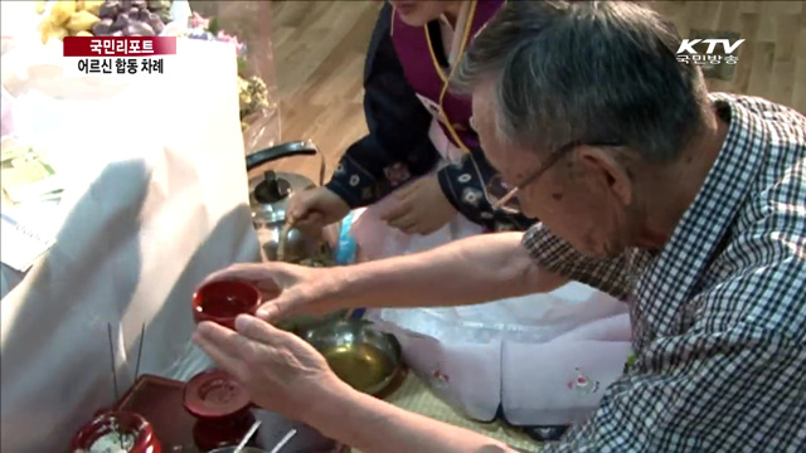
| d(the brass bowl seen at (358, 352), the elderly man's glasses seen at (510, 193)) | 0.7m. |
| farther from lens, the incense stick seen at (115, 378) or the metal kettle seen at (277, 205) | The metal kettle. |
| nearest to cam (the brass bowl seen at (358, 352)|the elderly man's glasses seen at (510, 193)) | The elderly man's glasses. |
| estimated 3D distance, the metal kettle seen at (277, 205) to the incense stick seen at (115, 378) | 0.5m. |
